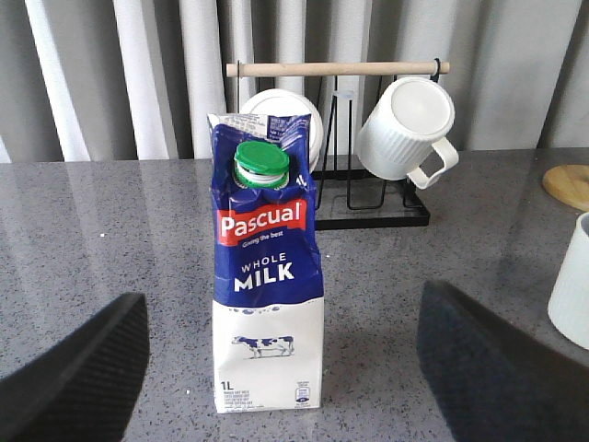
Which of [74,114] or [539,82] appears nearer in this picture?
[74,114]

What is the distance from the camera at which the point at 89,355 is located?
0.077 metres

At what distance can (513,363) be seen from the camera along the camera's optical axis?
7.2 cm

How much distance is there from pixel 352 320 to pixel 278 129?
207mm

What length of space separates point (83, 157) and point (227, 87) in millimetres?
238

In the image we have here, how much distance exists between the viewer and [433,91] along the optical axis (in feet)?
1.510

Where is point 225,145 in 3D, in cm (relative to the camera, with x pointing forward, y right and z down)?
(25.6, -3.9, -3.1)

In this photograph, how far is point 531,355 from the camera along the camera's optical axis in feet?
0.243

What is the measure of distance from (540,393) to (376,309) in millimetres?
356

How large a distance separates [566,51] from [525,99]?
0.083m

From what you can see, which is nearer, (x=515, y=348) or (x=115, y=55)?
(x=515, y=348)

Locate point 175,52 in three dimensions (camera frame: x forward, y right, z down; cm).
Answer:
(62.5, -16.5, -20.5)

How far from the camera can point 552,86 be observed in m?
0.679

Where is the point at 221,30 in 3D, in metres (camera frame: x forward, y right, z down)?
(0.595, -0.097, -0.223)

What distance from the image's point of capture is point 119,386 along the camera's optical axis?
3.45 inches

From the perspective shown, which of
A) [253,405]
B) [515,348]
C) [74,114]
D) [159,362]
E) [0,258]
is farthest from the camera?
[74,114]

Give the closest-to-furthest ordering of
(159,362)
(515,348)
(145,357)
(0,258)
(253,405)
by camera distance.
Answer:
(515,348)
(145,357)
(253,405)
(159,362)
(0,258)

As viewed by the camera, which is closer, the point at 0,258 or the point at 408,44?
the point at 0,258

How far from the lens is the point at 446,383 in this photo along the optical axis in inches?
3.66

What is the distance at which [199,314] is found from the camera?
405mm

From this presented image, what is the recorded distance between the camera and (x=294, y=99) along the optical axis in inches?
17.02

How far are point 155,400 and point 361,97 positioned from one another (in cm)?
45.6

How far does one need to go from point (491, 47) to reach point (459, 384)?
67.1 cm
